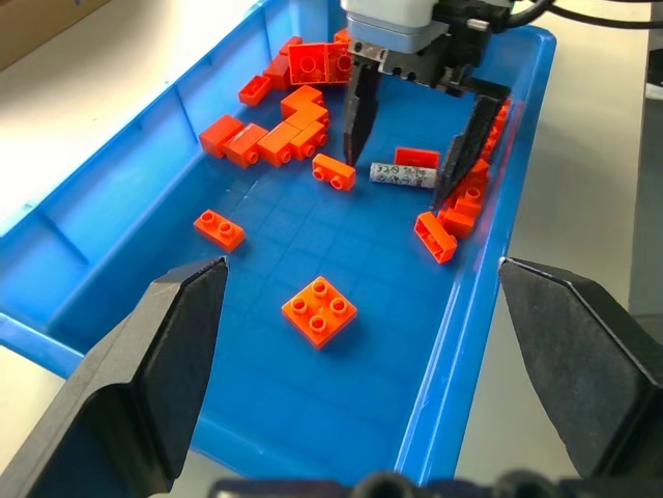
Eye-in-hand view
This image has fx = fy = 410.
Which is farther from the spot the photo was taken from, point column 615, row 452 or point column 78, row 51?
point column 78, row 51

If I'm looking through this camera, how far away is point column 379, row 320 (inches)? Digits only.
8.9

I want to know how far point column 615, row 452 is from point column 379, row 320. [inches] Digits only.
6.4

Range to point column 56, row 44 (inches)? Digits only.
16.0

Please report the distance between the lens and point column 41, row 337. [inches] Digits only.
6.4

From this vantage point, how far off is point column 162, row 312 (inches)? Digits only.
2.8

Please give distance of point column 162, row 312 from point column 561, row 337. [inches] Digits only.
2.9

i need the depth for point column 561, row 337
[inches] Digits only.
3.1

